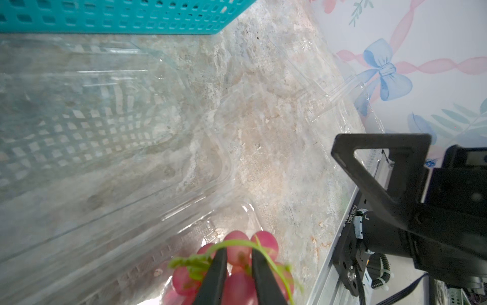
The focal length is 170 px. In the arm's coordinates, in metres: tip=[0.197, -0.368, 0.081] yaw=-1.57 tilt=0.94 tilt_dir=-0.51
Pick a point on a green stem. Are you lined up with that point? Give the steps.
Green stem: pixel (237, 242)
Going straight down, the gripper lands at: (240, 252)
Gap right in the image: about -0.001 m
Gap up in the image: about 0.005 m
Image right, in the arm's axes = (cos(yaw), sin(yaw)) = (cos(-1.57), sin(-1.57)) = (0.001, -1.000)
Image up, in the arm's axes = (-sin(yaw), cos(yaw)) = (1.000, 0.001)
Move = gap right * image right + gap up * image up = -0.001 * (0.001, -1.000) + 0.005 * (1.000, 0.001) = (0.005, 0.001) m
New position = tip + move = (0.197, -0.368) + (0.005, 0.001) = (0.202, -0.367) m
Length of the move = sqrt(0.005^2 + 0.001^2) = 0.005 m
Lined up (within 0.02 m)? 0.005 < 0.02, so yes
